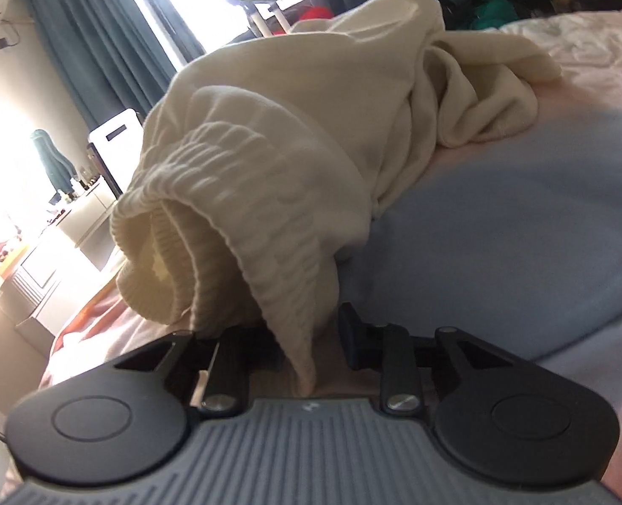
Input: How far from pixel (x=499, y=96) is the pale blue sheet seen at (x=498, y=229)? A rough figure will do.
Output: 15 centimetres
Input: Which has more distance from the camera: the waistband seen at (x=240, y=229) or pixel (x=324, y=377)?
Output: Pixel (x=324, y=377)
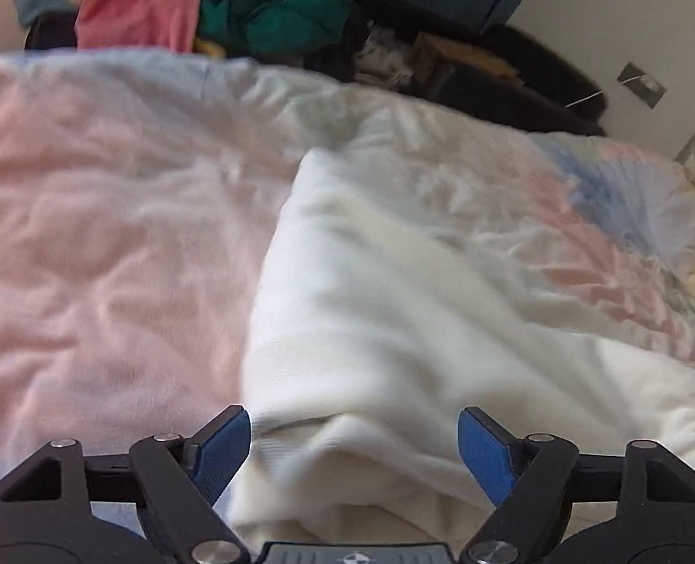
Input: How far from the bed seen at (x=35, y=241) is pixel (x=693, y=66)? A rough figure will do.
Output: 157 centimetres
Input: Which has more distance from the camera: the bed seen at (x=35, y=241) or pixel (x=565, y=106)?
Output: Pixel (x=565, y=106)
